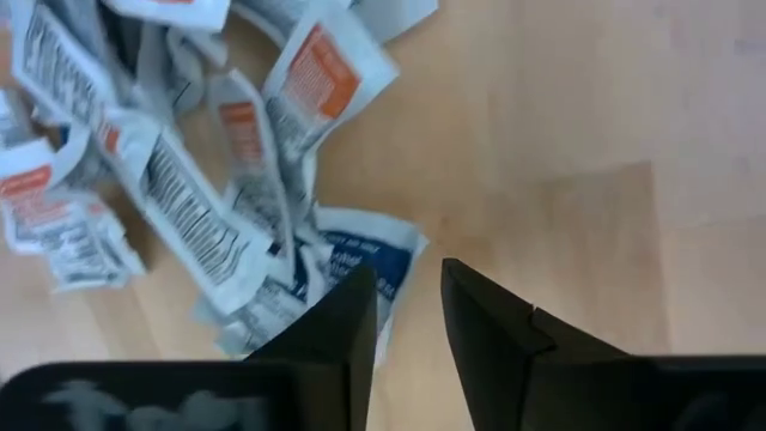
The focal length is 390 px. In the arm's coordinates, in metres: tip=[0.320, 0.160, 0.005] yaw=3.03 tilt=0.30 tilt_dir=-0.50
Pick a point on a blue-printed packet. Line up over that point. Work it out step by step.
Blue-printed packet: at (358, 254)
Spot straight below the gripper: (425, 263)
Gap right in the picture ≈ -0.019 m
Gap up in the picture ≈ 0.003 m
Picture right, in the arm's axes = (cos(yaw), sin(yaw)) = (cos(3.03), sin(3.03)) = (-0.994, 0.111)
Picture up, in the arm's axes = (-sin(yaw), cos(yaw)) = (-0.111, -0.994)
Move = gap right · picture right + gap up · picture up = -0.019 · (-0.994, 0.111) + 0.003 · (-0.111, -0.994) = (0.019, -0.005) m
Goal = tip + move = (0.320, 0.160) + (0.019, -0.005) = (0.339, 0.155) m
Length of the move = √(0.019² + (-0.005)²) = 0.01965 m
Lined up already (within 0.02 m)? 0.01965 < 0.02, so yes
